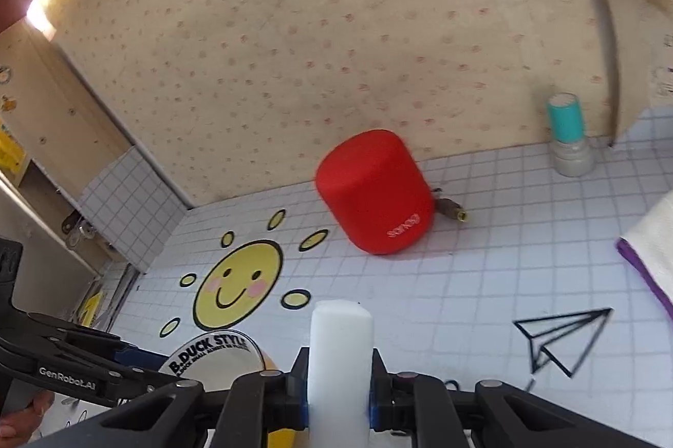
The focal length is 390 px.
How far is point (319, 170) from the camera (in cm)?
29.8
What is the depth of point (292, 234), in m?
0.41
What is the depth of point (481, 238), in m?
0.28
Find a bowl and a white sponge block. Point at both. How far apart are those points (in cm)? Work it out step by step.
Bowl: at (218, 354), depth: about 25.0 cm
White sponge block: at (341, 357), depth: about 9.9 cm
Gap in the image plane: about 9.3 cm
Depth gap = 25.0 - 9.9 = 15.1 cm
Distance = sqrt(gap in the image plane^2 + depth gap^2) = sqrt(9.3^2 + 15.1^2) = 17.7 cm
